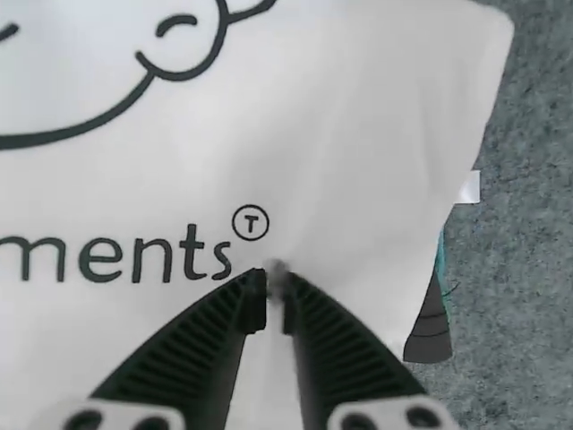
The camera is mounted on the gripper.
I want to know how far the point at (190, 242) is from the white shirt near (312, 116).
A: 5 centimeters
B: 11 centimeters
A
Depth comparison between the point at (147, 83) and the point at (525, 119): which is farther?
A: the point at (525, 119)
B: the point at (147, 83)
A
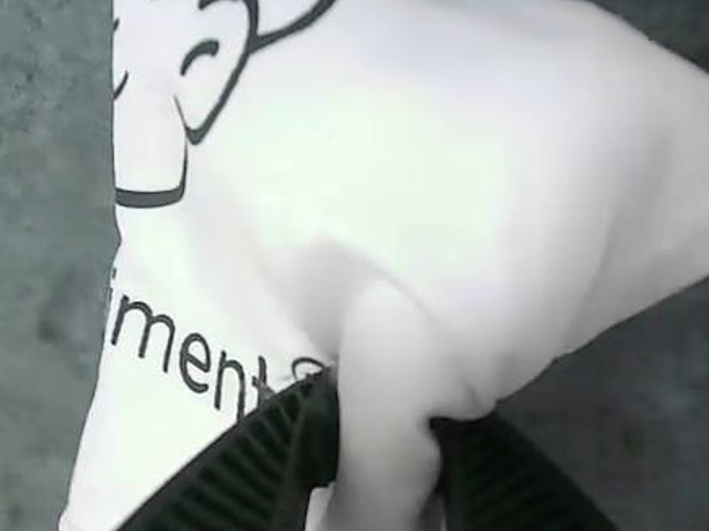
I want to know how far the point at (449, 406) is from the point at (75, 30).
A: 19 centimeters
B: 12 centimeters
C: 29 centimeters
A
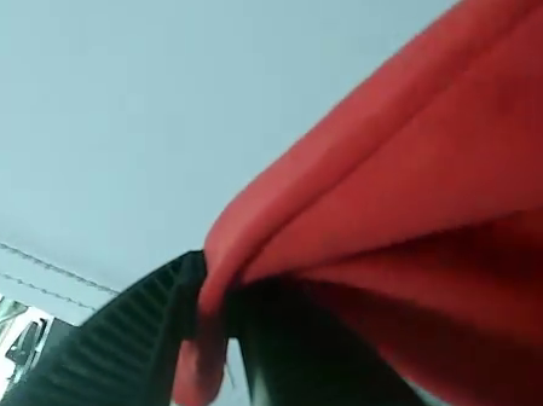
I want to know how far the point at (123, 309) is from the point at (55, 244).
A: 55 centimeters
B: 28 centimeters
A
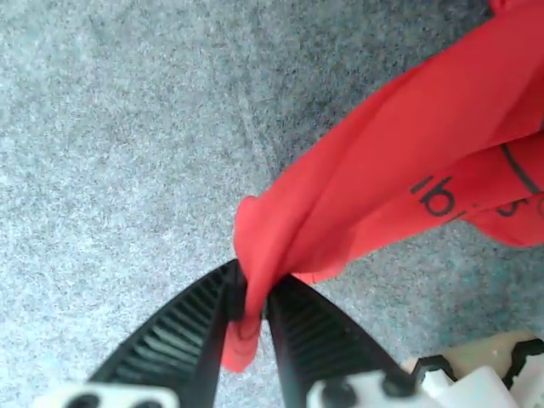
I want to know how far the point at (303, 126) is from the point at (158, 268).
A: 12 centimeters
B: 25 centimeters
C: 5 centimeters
A
